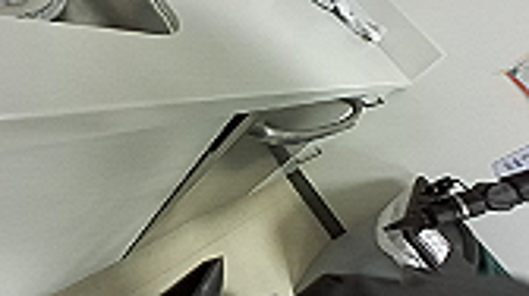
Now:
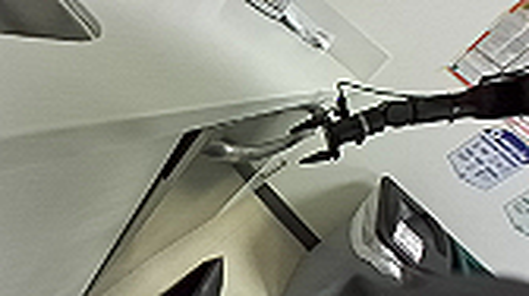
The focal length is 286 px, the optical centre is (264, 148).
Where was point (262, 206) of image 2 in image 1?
[293, 190]
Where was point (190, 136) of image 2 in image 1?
[238, 118]
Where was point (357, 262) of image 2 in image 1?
[379, 255]
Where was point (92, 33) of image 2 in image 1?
[172, 27]
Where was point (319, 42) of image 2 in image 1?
[370, 35]
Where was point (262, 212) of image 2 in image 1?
[293, 196]
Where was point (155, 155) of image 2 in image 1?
[208, 131]
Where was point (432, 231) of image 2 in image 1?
[463, 237]
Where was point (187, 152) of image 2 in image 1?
[234, 131]
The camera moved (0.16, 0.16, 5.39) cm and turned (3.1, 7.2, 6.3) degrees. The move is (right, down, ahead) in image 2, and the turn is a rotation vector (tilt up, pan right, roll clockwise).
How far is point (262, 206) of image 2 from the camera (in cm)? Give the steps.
Match in image 1: (293, 190)
Lens distortion: small
Without the rotation = (293, 190) rotated by (-3.1, -7.2, -6.3) degrees = (262, 204)
Disparity in y = 204 - 206 = -2 px, too small to triangulate
Estimated depth ≈ 170.7 cm
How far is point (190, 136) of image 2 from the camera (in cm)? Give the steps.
Match in image 1: (238, 118)
Lens distortion: small
Without the rotation = (238, 118) rotated by (-3.1, -7.2, -6.3) degrees = (199, 138)
Disparity in x = 199 - 190 = 9 px, too small to triangulate
Estimated depth ≈ 43.9 cm
